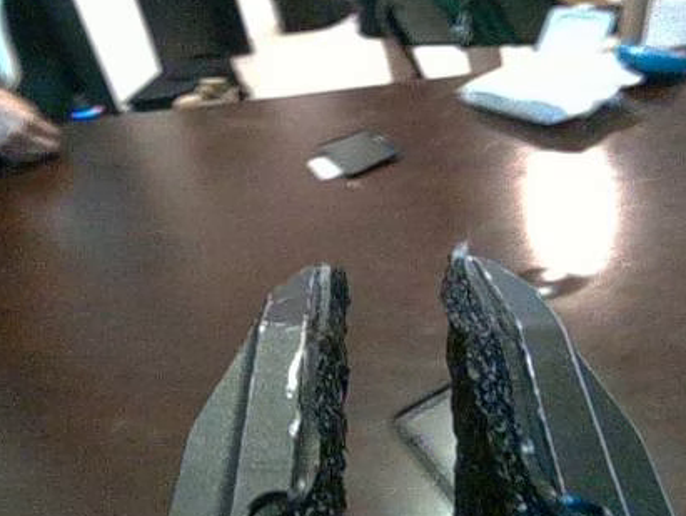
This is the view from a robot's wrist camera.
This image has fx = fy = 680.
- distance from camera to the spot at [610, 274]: 42.4 centimetres
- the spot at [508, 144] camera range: 61.8 centimetres
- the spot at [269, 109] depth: 88.3 centimetres
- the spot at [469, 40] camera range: 129.0 centimetres
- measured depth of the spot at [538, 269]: 44.6 centimetres
